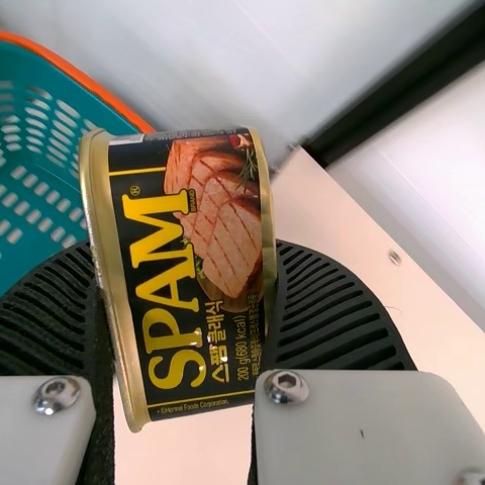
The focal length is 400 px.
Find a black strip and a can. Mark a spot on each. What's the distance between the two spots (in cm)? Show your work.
Black strip: at (483, 30), depth ≈ 28.3 cm
Can: at (178, 202), depth ≈ 10.2 cm
Gap across the image ≈ 24.4 cm
Depth gap = 28.3 − 10.2 = 18.1 cm
Distance = √(gap across the image² + depth gap²) = √(24.4² + 18.1²) = 30.4 cm
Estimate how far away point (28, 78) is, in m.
0.41
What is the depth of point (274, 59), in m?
0.44
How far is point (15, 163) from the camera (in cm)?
52.3
